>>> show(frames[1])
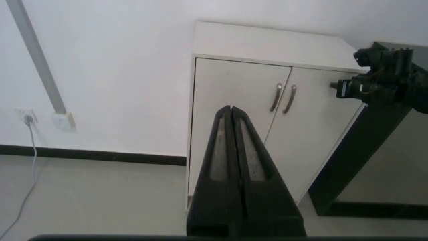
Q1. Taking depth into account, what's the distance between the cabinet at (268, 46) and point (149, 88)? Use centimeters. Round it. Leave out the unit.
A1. 47

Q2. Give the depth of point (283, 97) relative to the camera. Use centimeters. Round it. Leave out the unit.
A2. 56

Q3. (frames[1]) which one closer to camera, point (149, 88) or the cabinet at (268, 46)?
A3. cabinet at (268, 46)

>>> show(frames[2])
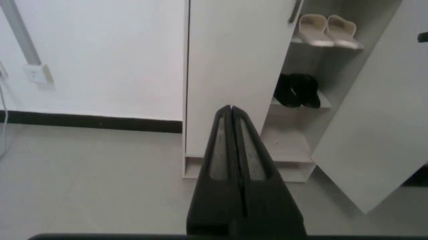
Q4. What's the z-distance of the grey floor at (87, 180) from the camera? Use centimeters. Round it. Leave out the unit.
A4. 75

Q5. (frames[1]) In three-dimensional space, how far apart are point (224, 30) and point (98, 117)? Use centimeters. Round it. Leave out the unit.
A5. 63

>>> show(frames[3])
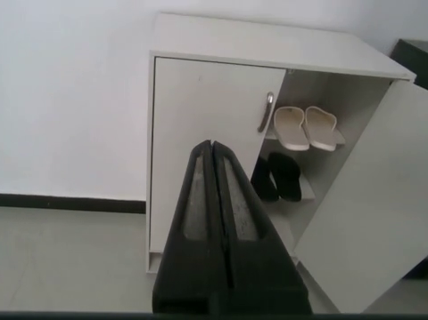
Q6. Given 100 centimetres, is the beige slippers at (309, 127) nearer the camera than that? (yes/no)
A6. yes

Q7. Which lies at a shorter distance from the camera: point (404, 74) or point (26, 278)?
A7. point (404, 74)

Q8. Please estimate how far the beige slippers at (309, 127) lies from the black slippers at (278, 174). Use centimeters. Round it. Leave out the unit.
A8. 21

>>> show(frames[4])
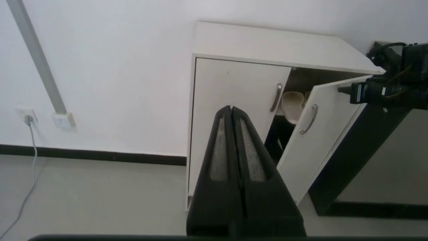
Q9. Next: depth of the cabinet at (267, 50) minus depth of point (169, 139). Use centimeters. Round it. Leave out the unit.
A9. -46

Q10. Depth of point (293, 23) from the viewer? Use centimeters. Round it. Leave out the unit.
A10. 69

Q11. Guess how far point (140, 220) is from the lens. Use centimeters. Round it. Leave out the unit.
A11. 89

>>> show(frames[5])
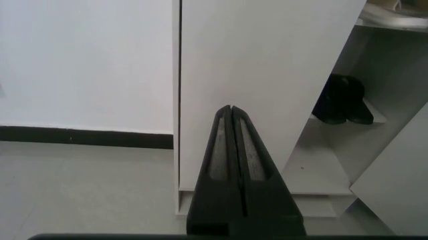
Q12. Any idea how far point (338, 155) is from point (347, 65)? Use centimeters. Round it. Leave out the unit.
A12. 25

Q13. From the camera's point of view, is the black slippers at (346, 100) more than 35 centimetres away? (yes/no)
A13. yes

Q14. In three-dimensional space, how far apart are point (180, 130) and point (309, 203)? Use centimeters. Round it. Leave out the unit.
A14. 50

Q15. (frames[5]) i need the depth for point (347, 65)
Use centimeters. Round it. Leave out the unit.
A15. 59

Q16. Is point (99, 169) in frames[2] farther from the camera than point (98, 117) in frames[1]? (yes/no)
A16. no

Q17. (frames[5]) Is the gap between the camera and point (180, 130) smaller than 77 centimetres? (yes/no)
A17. yes

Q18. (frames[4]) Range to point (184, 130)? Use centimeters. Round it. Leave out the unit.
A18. 96

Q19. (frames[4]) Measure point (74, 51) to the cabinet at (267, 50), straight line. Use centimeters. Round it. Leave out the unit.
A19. 64

